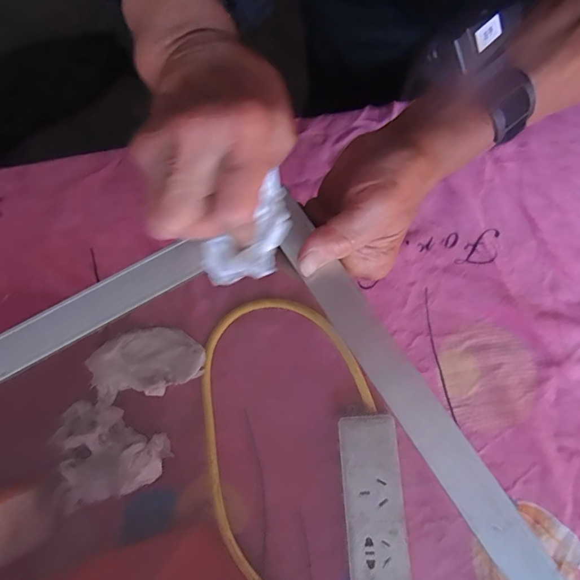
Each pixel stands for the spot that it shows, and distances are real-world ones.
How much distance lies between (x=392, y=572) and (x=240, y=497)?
0.481ft

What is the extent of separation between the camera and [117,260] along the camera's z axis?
1.424ft

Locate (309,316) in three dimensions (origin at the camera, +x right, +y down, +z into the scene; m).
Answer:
(0.020, 0.027, 0.420)

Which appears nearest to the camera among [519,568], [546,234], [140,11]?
[519,568]

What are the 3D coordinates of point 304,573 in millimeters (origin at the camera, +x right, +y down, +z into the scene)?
(13, 260, 379)

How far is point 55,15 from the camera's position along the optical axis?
4.204ft

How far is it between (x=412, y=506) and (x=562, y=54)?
0.384 meters

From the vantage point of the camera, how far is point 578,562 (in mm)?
375

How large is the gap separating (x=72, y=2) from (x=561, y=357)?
1609mm

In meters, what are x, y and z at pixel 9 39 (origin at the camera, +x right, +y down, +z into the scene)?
(-0.854, -0.761, 1.255)

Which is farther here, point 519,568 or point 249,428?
point 249,428

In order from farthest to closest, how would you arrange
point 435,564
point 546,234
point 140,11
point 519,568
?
point 546,234 → point 435,564 → point 140,11 → point 519,568

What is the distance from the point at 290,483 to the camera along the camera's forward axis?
0.393m

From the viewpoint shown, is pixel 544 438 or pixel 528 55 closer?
pixel 528 55

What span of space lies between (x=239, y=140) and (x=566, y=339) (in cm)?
38.7

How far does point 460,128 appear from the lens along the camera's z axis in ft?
0.903

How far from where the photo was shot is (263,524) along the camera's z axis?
1.266 ft

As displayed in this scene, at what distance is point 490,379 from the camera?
16.22 inches

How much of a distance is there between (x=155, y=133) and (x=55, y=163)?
30.2 centimetres

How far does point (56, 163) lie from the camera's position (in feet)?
1.494

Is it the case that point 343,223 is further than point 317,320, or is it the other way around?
point 317,320

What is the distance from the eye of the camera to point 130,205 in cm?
44.1

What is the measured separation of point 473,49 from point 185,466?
0.414 m
